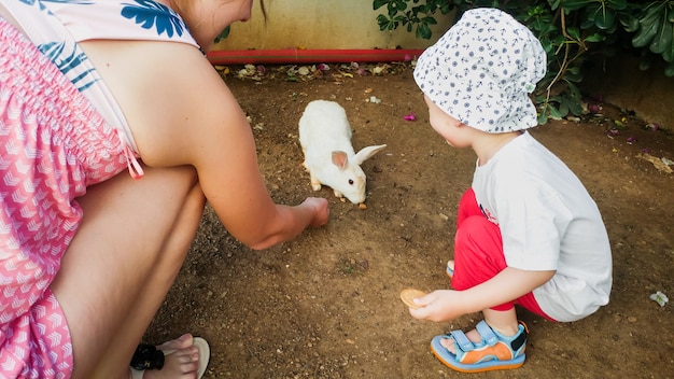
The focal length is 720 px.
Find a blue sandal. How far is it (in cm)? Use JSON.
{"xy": [482, 350], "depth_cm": 136.2}
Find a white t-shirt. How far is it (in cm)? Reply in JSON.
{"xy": [548, 225], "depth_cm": 114.2}
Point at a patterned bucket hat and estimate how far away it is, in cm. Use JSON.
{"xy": [485, 71], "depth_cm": 114.6}
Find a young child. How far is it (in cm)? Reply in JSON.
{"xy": [506, 199], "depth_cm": 116.9}
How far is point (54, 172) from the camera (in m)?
0.922
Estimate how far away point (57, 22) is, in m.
0.931
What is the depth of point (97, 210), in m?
1.013
